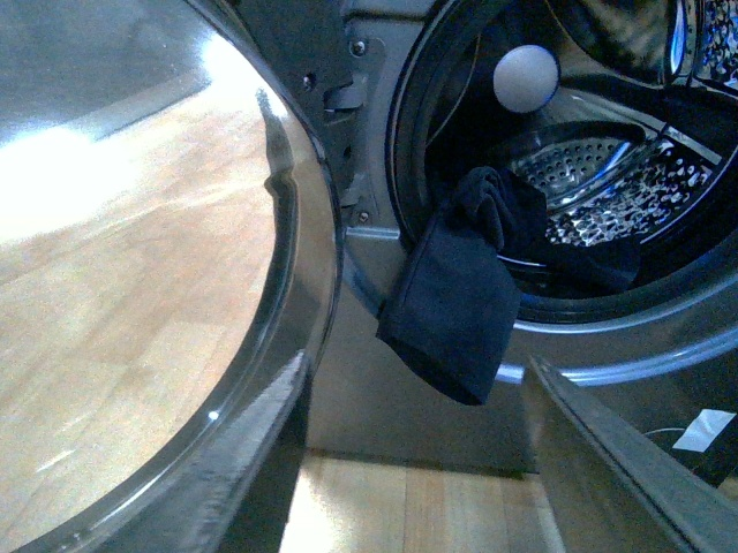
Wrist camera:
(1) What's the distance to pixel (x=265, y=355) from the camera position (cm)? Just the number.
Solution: 35.1
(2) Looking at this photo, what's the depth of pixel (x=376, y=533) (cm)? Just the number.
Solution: 60.8
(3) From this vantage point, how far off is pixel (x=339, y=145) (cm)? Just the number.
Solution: 36.2
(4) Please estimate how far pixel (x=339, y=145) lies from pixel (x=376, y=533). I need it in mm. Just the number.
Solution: 507
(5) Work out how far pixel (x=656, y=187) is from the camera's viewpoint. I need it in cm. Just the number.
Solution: 75.3
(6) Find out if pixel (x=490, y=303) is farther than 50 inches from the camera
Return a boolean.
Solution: False
